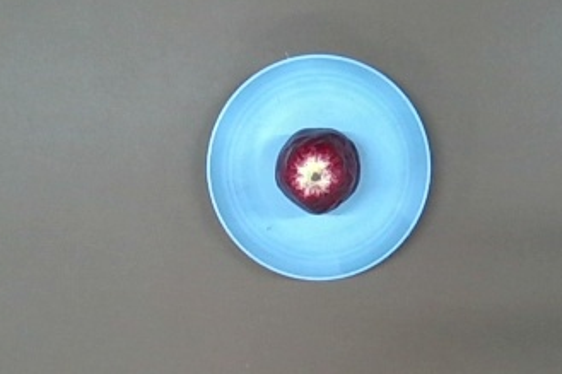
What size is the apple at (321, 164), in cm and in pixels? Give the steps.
Actual span ≈ 6.9 cm
Edge pixels: (288, 198), (347, 138)
Apparent span = sqrt((347 - 288)^2 + (198 - 138)^2) = 84 px
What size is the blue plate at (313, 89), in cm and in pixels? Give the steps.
Actual span ≈ 20.0 cm
Edge pixels: (318, 55), (318, 279)
Apparent span = 279 - 55 = 224 px
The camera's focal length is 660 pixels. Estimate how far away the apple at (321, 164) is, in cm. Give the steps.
Distance from the camera = focal length * actual span / apparent span = 660 * 6.9 / 84 = 54.2 cm
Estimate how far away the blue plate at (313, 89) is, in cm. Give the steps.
Distance from the camera = focal length * actual span / apparent span = 660 * 20.0 / 224 = 58.9 cm
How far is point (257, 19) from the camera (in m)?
0.593
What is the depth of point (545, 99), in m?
0.594
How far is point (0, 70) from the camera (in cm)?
61.1
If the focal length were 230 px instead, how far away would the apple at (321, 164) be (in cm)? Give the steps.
Distance from the camera = focal length * actual span / apparent span = 230 * 6.9 / 84 = 18.9 cm
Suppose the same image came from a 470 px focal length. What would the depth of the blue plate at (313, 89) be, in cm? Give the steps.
Distance from the camera = focal length * actual span / apparent span = 470 * 20.0 / 224 = 42.0 cm
